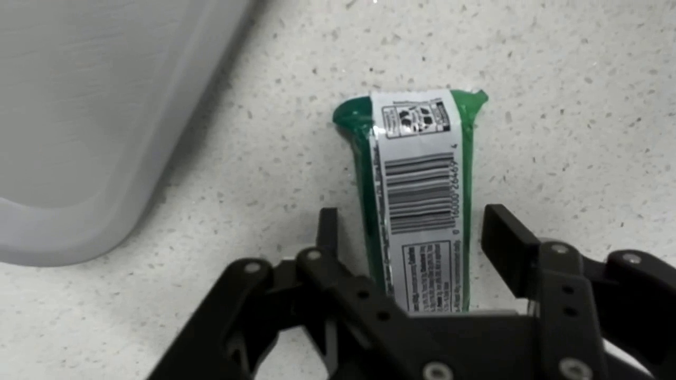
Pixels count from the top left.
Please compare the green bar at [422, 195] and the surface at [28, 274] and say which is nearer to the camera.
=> green bar at [422, 195]
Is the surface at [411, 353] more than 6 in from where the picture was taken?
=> No
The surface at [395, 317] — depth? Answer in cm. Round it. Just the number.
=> 8
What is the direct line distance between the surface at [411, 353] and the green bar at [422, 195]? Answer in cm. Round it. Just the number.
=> 8
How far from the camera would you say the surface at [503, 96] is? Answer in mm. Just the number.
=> 148
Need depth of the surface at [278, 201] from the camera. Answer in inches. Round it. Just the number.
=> 7
